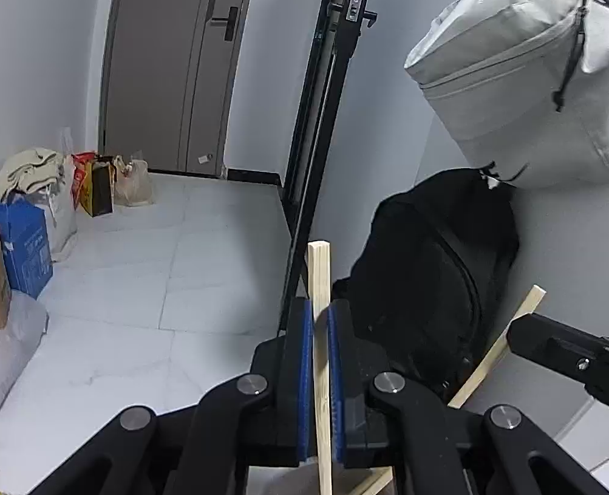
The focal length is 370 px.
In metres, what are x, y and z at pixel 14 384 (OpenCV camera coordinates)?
(-0.775, 0.382, 0.728)

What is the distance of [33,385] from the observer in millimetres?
759

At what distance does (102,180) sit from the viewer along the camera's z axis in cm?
163.6

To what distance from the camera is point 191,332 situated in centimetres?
116.8

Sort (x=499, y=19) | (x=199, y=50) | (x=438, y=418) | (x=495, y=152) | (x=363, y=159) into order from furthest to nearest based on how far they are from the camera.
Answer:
(x=199, y=50) > (x=363, y=159) > (x=495, y=152) > (x=499, y=19) > (x=438, y=418)

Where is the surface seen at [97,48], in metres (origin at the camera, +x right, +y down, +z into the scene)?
(-1.252, -1.153, 1.748)

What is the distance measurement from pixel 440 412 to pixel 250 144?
2.433m

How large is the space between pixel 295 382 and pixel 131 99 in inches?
96.18

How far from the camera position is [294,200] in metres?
2.105

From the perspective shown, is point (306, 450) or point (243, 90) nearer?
point (306, 450)

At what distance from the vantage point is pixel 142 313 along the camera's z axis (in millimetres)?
1179

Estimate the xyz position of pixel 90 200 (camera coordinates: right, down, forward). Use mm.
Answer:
(-1053, -214, 1612)

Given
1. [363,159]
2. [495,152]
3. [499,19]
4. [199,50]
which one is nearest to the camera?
[499,19]

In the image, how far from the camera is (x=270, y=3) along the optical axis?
1.831 metres

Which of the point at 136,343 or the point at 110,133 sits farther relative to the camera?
the point at 110,133

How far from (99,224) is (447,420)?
5.952 ft

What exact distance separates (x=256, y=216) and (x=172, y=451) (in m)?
1.976

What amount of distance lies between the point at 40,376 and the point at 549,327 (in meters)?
1.107

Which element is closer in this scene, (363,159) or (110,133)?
(363,159)

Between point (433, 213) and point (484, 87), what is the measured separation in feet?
0.652

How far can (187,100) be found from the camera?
2125mm

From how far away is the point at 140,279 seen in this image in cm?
133.3

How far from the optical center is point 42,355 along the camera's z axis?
85.6cm
